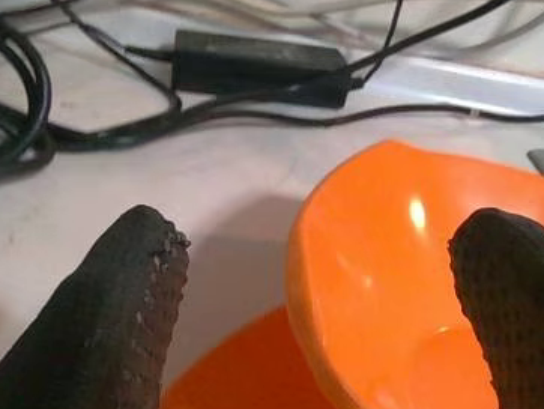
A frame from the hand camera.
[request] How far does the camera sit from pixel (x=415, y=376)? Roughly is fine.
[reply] 22 cm
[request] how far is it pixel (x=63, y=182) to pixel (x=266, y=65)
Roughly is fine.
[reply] 19 cm
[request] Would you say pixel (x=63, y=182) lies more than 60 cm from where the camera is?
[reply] No
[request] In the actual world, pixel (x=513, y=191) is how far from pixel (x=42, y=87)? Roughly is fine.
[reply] 23 cm
